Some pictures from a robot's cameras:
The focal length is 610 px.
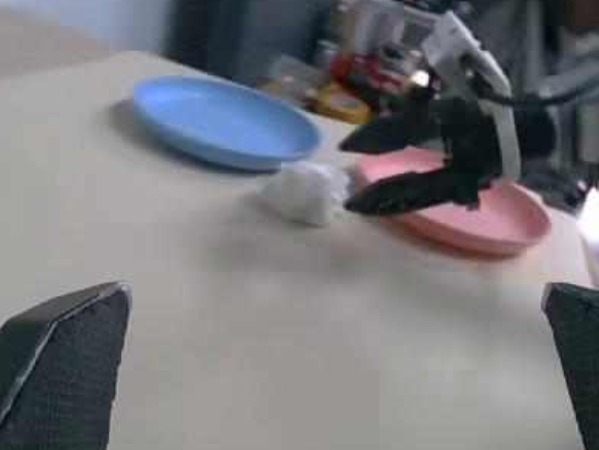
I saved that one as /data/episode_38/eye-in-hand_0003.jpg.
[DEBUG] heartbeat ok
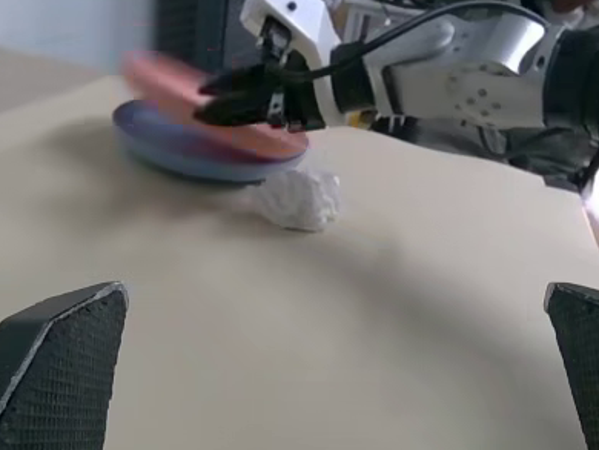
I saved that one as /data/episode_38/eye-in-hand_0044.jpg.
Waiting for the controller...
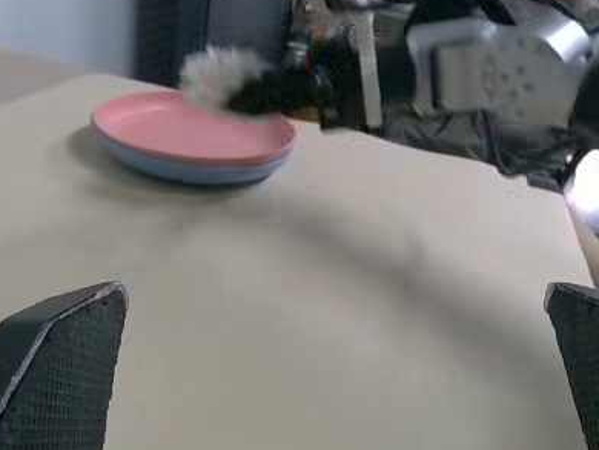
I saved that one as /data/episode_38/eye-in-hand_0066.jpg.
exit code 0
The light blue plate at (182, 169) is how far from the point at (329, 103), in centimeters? 14.8 centimetres
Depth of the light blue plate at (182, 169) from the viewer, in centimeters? 50.5 centimetres
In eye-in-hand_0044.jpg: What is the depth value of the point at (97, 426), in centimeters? 8.6 centimetres
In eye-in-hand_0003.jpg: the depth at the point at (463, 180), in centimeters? 41.5 centimetres
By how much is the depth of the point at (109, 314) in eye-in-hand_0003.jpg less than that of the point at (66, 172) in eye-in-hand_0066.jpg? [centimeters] 40.8 centimetres
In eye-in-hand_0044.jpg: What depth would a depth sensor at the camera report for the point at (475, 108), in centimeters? 39.6 centimetres
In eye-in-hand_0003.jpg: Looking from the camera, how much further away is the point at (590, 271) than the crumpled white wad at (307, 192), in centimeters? 8.0 centimetres
